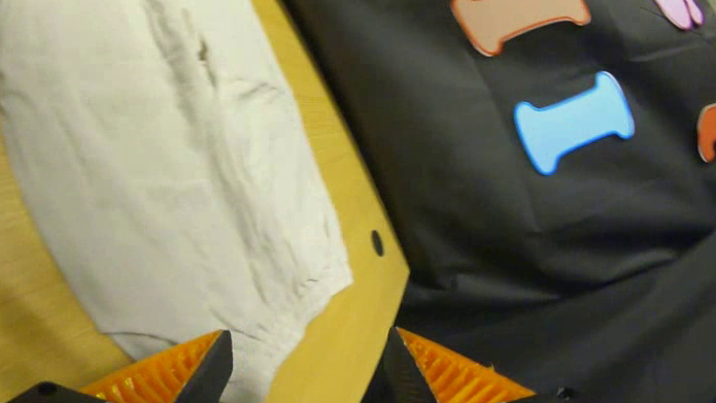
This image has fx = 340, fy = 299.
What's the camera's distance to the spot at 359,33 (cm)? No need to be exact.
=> around 60 cm
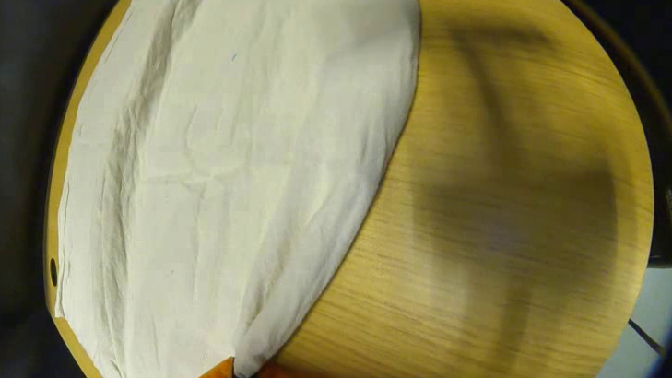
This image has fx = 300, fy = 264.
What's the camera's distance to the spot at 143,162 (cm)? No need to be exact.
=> around 18 cm
